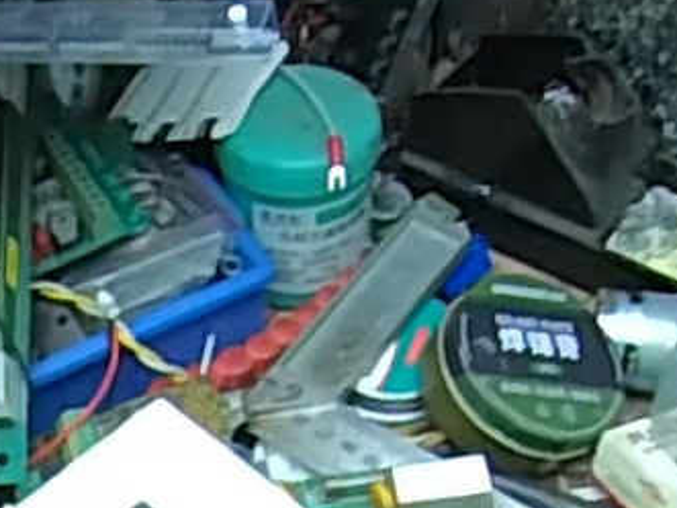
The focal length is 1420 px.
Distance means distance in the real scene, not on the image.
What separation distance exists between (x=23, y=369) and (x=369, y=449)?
12.1 cm

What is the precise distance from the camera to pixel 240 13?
0.333 meters

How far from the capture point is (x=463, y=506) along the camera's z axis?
17.51 inches

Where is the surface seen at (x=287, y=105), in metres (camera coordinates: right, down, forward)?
(-0.019, -0.055, 0.535)

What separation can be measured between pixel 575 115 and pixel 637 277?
0.069m

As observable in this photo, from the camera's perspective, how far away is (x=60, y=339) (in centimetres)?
48.8

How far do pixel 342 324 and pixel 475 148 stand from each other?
0.354 feet

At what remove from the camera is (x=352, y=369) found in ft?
1.667

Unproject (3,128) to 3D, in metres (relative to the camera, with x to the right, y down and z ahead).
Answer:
(-0.114, -0.043, 0.477)

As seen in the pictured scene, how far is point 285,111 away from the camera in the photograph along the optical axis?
53.4cm

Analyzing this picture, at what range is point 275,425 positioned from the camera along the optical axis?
1.618ft

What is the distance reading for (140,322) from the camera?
1.623ft

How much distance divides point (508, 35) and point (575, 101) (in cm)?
7.6

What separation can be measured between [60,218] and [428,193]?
0.168m

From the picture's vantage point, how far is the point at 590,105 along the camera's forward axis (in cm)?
57.0

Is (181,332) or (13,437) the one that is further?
(181,332)

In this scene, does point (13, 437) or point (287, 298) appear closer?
point (13, 437)

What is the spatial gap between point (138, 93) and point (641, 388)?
22.3 centimetres

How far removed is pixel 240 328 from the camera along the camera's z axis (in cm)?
52.3

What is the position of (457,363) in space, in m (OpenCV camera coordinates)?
(0.040, 0.037, 0.484)
